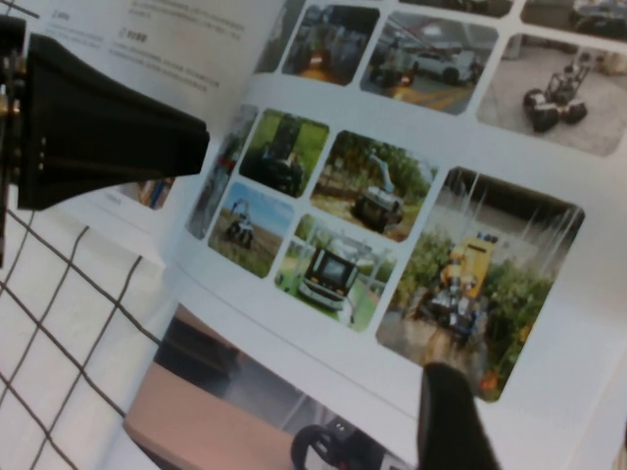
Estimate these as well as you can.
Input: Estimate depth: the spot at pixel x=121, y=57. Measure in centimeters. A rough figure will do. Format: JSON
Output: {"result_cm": 32}
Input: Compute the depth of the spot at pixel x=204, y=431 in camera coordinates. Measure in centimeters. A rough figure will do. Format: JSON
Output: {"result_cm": 26}
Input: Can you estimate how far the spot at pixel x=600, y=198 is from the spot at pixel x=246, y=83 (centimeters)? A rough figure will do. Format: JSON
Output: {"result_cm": 17}
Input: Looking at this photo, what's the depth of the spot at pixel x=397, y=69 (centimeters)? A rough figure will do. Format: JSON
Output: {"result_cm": 20}
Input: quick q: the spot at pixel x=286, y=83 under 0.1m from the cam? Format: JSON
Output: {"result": false}
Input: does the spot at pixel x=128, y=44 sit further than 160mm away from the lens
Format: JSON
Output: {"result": true}
